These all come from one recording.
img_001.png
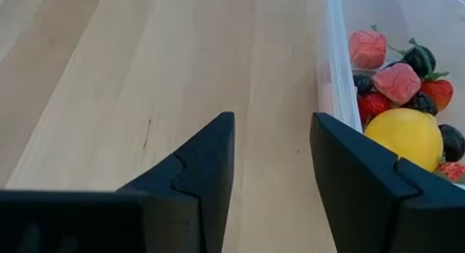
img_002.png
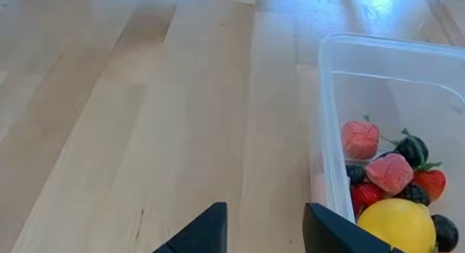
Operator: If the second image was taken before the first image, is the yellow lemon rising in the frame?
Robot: Yes
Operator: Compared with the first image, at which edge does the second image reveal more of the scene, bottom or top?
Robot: Top
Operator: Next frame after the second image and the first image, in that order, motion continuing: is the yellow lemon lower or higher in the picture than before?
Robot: Higher
